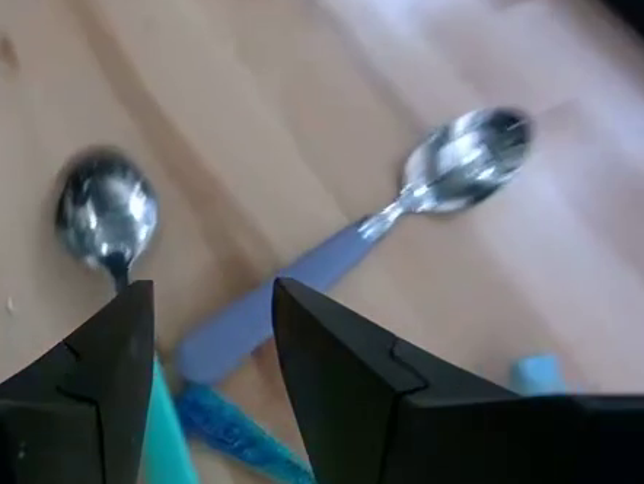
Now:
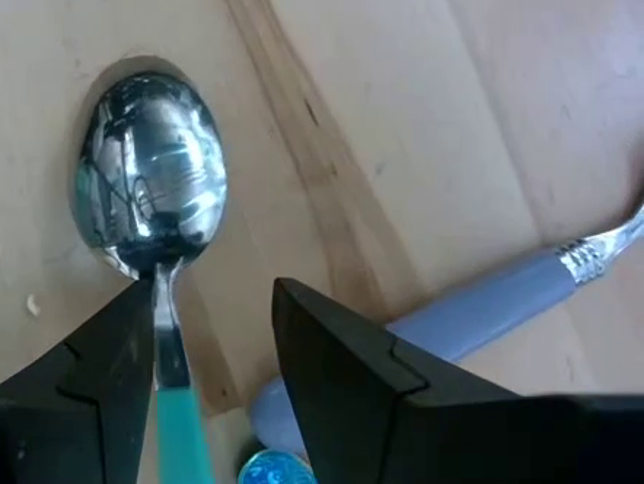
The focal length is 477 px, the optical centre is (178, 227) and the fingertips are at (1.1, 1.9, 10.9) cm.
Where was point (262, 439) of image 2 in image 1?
[187, 375]
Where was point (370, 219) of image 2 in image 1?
[240, 222]
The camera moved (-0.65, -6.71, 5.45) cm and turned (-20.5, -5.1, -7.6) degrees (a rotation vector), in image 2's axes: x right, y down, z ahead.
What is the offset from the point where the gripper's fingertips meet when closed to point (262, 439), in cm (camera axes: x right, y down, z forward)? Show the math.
Same point in image 1: (187, 375)
Lens distortion: small
Without the rotation = (187, 375) rotated by (20.5, 5.1, 7.6) degrees = (221, 203)
Disparity in y = 203 − 439 = -236 px
Pixels from centre = 203 − 227 = -24 px
Depth = (focal length × move down − pixels from centre × move ahead) / disparity = (477 × (-6.71) − (-24) × 5.45) / (-236) = (-3200.67 − (-130.8)) / (-236) = -3069.87 / (-236) = 13.0 cm
Right of the camera = (x − centre x) × depth / focal length = (262 − 178) × 13.0 / 477 = 2.3 cm
Down from the camera = (y − centre y) × depth / focal length = (439 − 227) × 13.0 / 477 = 5.8 cm
From the fingertips = (right, down, depth) − fingertips = (2.3, 5.8, 13.0) − (1.1, 1.9, 10.9) = (1.2, 3.9, 2.1) cm
Would the fingertips close on that exact spot? no
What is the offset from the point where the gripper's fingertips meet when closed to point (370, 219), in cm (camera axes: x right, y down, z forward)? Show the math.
Same point in image 1: (240, 222)
Lens distortion: small
Without the rotation = (240, 222) rotated by (20.5, 5.1, 7.6) degrees = (302, 54)
Disparity in y = 54 − 219 = -165 px
Pixels from centre = 54 − 227 = -173 px
Depth = (focal length × move down − pixels from centre × move ahead) / disparity = (477 × (-6.71) − (-173) × 5.45) / (-165) = (-3200.67 − (-942.85)) / (-165) = -2257.82 / (-165) = 13.7 cm
Right of the camera = (x − centre x) × depth / focal length = (370 − 178) × 13.7 / 477 = 5.5 cm
Down from the camera = (y − centre y) × depth / focal length = (219 − 227) × 13.7 / 477 = -0.2 cm
From the fingertips = (right, down, depth) − fingertips = (5.5, -0.2, 13.7) − (1.1, 1.9, 10.9) = (4.4, -2.1, 2.8) cm
Would the fingertips close on that exact spot? no
